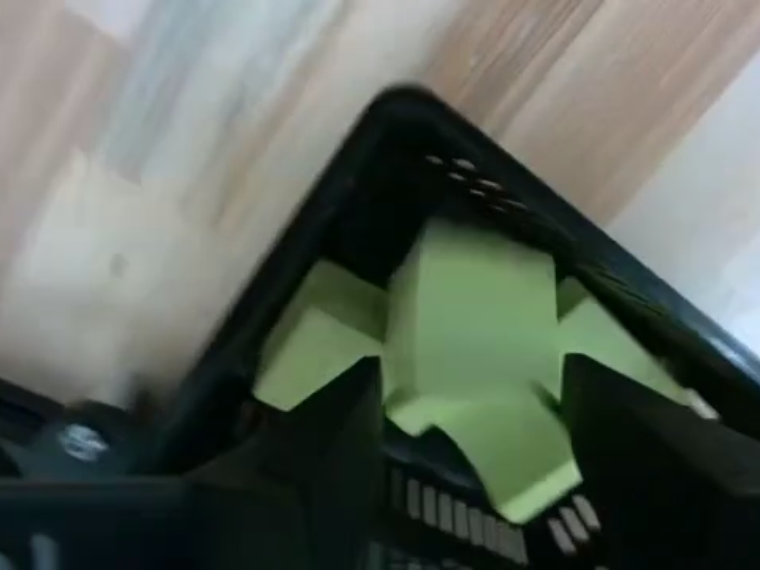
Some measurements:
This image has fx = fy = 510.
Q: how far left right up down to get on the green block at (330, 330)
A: left: 0.032 metres / up: 0.006 metres
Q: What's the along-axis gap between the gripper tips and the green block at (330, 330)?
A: approx. 0.012 metres
